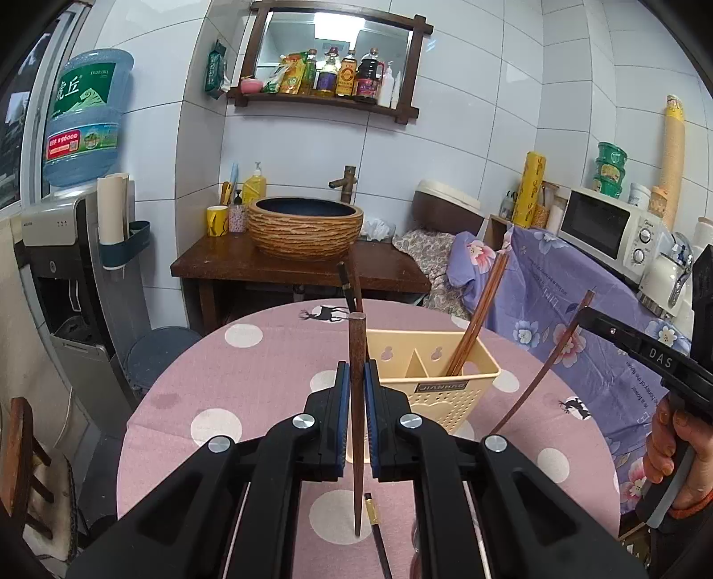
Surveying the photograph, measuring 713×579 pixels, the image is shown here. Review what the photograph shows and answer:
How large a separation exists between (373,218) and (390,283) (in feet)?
1.540

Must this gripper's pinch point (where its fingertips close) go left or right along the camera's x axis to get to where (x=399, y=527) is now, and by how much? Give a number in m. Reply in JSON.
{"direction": "right", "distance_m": 0.046}

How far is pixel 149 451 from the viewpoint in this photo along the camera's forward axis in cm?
22.1

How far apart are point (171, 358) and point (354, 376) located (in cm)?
80.9

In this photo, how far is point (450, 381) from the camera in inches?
8.77

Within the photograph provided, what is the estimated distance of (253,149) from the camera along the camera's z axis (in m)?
0.936

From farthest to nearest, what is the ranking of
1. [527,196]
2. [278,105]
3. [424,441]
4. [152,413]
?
[527,196] > [278,105] > [152,413] > [424,441]

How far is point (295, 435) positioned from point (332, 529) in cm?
24.0

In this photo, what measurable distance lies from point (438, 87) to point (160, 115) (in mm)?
1084

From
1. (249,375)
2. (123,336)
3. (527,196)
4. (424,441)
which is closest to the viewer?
(424,441)

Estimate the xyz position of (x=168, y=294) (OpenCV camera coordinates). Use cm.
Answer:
(-63.5, -1.7, 76.3)

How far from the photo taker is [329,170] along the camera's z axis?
1.036m

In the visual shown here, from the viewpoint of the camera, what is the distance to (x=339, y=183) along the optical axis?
0.950 metres

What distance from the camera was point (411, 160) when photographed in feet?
3.478

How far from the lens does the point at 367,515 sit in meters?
0.225

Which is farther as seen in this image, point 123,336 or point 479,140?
point 479,140

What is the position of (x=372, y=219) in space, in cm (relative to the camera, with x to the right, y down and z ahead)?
(6.5, -34.2, 113.7)

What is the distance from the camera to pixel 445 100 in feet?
3.045

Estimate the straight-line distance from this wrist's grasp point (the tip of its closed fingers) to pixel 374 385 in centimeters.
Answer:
3.3

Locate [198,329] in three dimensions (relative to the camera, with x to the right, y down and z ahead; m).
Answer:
(-0.592, 0.115, 0.897)

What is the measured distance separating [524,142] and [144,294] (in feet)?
5.973

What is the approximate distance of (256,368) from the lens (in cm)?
39.8

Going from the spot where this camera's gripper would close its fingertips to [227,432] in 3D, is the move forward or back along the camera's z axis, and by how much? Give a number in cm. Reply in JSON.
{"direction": "forward", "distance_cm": 15.7}

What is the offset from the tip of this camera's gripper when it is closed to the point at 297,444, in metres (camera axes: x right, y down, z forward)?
(-0.017, 0.006, -0.062)

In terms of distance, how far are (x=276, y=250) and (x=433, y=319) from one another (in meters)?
0.477

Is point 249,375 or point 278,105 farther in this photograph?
point 278,105

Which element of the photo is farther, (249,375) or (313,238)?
(313,238)
